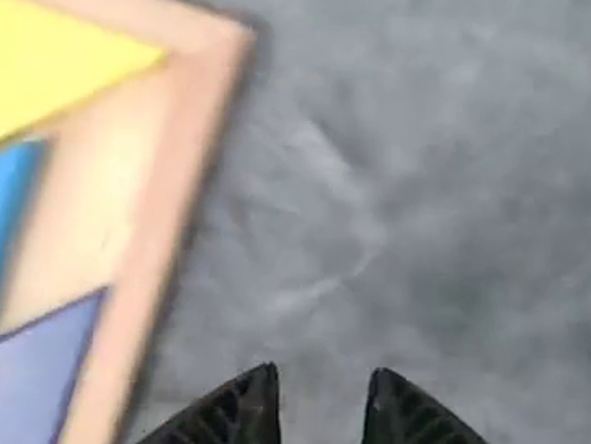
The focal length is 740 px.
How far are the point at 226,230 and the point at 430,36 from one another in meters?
0.064

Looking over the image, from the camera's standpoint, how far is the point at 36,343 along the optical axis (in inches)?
6.60

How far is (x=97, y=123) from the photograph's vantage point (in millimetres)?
170

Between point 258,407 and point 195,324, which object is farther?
point 195,324

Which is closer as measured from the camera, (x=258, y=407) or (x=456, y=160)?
(x=258, y=407)

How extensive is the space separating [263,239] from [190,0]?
0.056 metres

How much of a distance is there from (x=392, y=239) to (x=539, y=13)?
0.061 m

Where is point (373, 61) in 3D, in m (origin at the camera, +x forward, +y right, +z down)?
(0.171, 0.018, -0.036)

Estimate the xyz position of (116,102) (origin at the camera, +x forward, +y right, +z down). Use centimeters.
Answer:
(17.0, -4.0, -2.7)

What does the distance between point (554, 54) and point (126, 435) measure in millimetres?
133

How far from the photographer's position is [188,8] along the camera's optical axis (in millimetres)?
167

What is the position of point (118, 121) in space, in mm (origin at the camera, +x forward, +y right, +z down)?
(170, -40, -22)

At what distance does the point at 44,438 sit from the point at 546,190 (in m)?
0.128

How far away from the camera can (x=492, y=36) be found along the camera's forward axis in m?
0.170

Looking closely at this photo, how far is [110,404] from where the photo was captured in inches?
6.62

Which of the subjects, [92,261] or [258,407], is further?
[92,261]

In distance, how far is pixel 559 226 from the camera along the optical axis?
0.171 meters

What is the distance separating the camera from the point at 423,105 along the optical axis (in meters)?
0.171

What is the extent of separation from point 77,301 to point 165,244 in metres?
0.024

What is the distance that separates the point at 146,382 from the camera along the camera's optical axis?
173 mm

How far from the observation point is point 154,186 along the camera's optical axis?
0.169m
